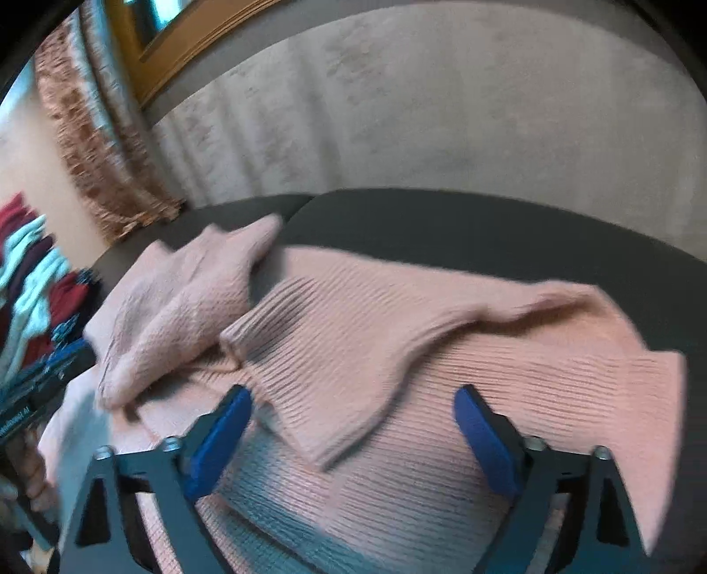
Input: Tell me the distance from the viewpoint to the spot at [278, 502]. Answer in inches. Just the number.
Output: 3.7
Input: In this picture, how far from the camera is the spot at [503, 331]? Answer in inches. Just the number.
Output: 5.0
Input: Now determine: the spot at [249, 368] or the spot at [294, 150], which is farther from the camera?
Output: spot at [294, 150]
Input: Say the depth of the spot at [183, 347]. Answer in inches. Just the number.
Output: 5.3
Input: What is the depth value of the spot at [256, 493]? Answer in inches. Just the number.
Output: 3.8
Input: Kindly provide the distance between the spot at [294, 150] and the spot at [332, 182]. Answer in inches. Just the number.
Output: 3.0
